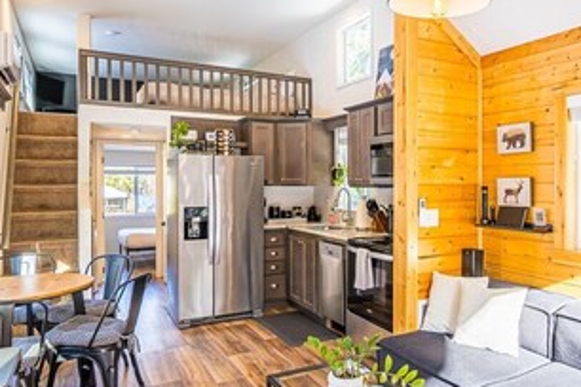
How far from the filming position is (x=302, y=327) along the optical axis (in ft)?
16.5

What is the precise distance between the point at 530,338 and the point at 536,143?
1.42 metres

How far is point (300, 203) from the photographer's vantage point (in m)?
6.58

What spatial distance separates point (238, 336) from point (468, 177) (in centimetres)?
265

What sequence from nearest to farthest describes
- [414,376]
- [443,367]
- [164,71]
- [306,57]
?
[414,376], [443,367], [306,57], [164,71]

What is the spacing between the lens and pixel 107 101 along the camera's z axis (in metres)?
6.24

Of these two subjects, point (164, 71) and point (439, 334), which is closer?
point (439, 334)

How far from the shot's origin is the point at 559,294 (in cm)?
311

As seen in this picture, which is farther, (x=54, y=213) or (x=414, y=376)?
(x=54, y=213)

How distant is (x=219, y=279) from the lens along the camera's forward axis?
210 inches

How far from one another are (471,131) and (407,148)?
0.67m

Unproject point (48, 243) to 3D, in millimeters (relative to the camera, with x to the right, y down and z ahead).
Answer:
(-2617, 560, 6033)

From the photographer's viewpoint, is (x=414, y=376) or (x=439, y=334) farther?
(x=439, y=334)

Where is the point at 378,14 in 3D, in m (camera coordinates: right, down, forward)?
(1.01, -1.98, 5.27)

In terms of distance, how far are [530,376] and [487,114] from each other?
7.11 feet

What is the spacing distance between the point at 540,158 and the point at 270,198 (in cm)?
377

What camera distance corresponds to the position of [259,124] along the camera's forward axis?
247 inches

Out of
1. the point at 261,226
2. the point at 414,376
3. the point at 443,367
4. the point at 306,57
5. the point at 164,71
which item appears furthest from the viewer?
the point at 164,71

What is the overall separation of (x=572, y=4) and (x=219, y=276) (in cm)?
409

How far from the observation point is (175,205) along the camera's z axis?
537cm

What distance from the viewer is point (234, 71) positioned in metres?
6.91

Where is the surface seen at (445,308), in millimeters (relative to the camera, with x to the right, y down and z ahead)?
(1099, 802, 3275)

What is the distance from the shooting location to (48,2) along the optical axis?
670cm
